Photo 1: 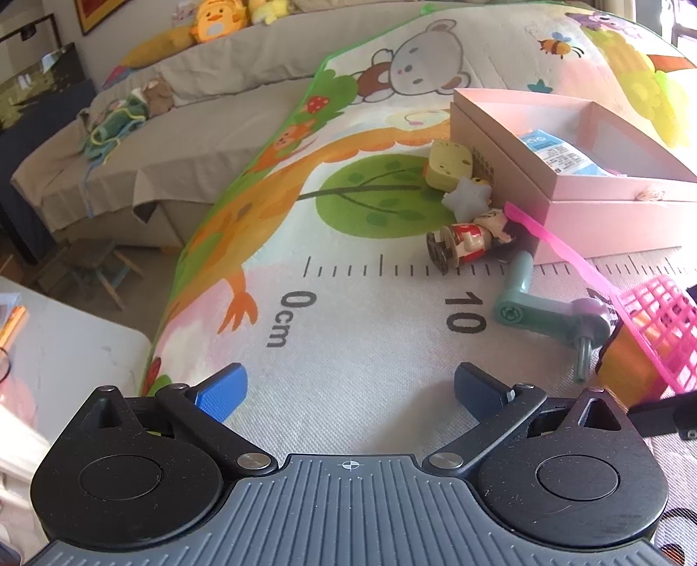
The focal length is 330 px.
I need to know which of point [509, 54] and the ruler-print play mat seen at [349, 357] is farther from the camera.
Point [509, 54]
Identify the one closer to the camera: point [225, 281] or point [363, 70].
Point [225, 281]
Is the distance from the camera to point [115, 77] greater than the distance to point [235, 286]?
Yes
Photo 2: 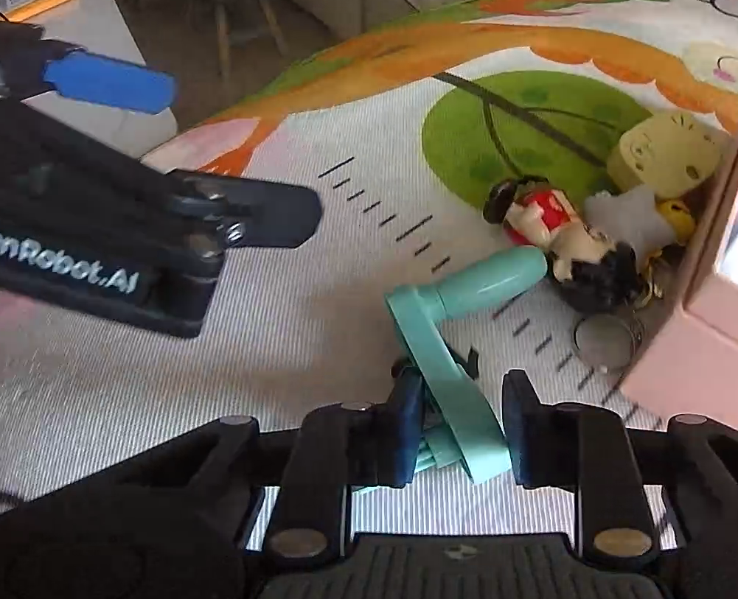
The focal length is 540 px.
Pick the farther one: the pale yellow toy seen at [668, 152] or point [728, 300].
The pale yellow toy seen at [668, 152]
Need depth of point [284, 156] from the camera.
~9.8 in
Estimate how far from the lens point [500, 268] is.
~6.9 in
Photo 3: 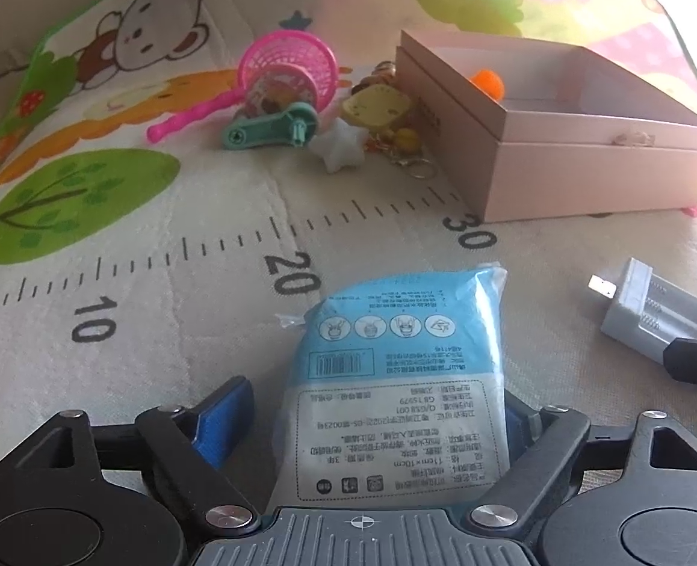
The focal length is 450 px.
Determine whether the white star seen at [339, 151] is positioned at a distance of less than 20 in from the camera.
Yes
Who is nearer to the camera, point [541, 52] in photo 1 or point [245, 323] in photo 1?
Point [245, 323] in photo 1
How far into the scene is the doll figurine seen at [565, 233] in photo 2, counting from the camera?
~7.2 in
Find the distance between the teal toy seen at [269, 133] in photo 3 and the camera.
~11.9 in
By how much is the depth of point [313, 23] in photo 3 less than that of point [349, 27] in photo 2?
23.7 in
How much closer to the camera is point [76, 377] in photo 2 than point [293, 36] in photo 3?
5.8 in
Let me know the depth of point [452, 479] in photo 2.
~6.4 in
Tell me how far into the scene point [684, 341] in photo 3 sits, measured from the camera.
~5.8 in
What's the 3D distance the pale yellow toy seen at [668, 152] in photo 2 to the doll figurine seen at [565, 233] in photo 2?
~3.1 in
